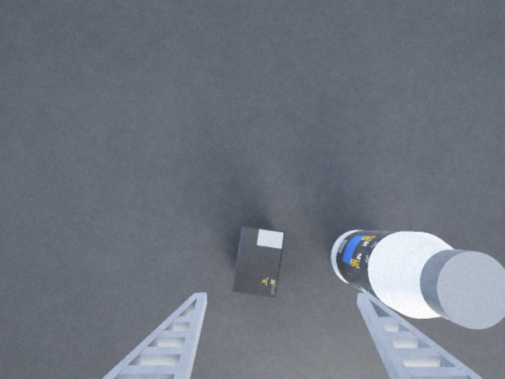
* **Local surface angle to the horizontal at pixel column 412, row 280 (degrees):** 71 deg
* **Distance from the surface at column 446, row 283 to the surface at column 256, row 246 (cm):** 10 cm
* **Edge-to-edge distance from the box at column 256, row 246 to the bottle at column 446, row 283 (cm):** 5 cm
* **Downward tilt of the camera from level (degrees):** 83 deg
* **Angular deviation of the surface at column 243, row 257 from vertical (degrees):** 90 deg
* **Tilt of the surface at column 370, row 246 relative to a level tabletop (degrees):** 90 deg
